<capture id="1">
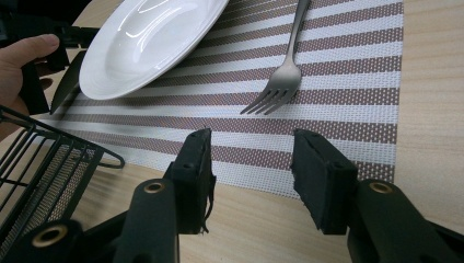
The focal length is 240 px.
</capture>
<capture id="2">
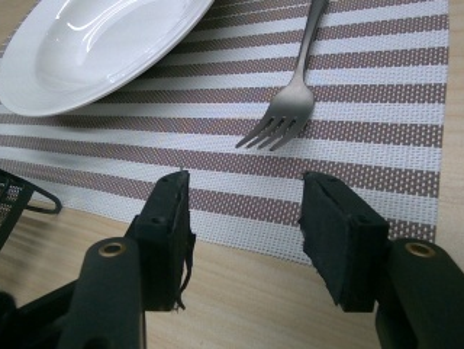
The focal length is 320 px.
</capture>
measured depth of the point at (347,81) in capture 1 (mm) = 146
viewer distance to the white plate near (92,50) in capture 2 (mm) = 267
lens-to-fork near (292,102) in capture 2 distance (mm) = 166
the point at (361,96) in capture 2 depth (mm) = 157
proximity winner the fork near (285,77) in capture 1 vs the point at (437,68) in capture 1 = point at (437,68) in capture 1
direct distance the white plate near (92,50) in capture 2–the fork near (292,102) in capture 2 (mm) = 196
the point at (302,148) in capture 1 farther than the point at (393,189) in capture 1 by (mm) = 24
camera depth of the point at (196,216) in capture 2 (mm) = 158
